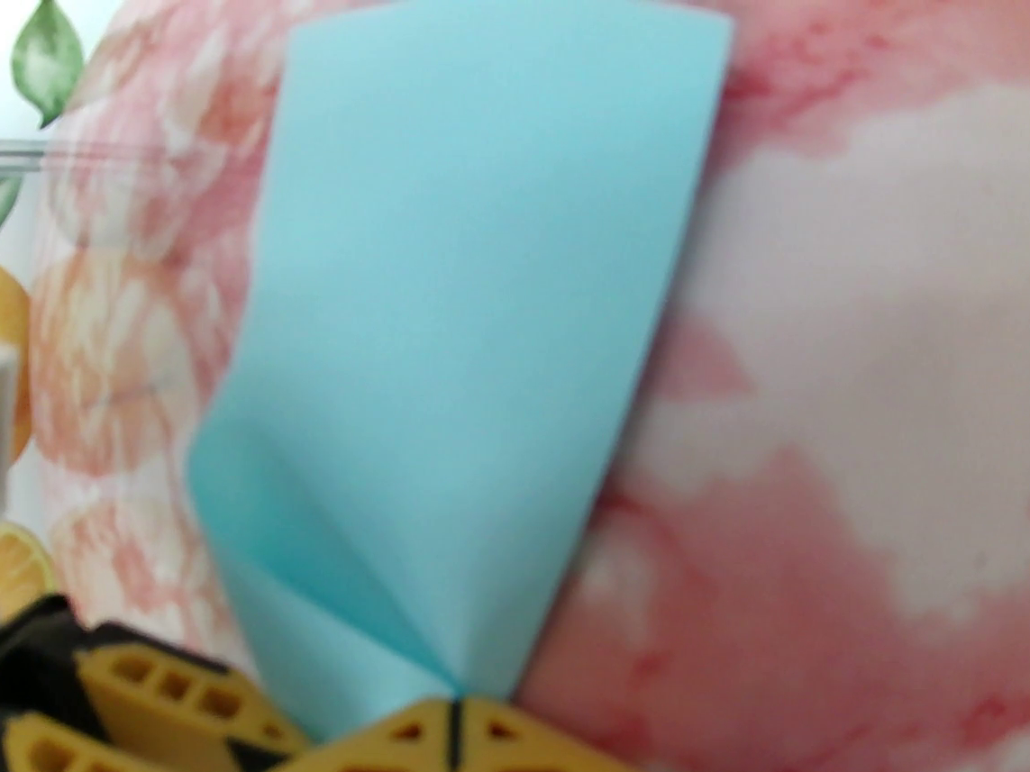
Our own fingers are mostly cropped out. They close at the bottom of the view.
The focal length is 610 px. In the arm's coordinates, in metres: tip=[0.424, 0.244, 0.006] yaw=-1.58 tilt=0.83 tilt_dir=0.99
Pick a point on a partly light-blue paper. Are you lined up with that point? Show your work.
Partly light-blue paper: at (481, 180)
Where the gripper would land if lowered straight down: (494, 730)
Offset right in the image ≈ 0.004 m
Offset up in the image ≈ 0.086 m
Image right, in the arm's axes = (cos(yaw), sin(yaw)) = (cos(-1.58), sin(-1.58)) = (-0.009, -1.000)
Image up, in the arm's axes = (-sin(yaw), cos(yaw)) = (1.000, -0.009)
Move = offset right × image right + offset up × image up = 0.004 × (-0.009, -1.000) + 0.086 × (1.000, -0.009) = (0.086, -0.005) m
New position = tip + move = (0.424, 0.244) + (0.086, -0.005) = (0.510, 0.239) m
Length of the move = √(0.086² + (-0.005)²) = 0.086 m
Lined up (within 0.02 m)? 0.086 ≥ 0.02, so no
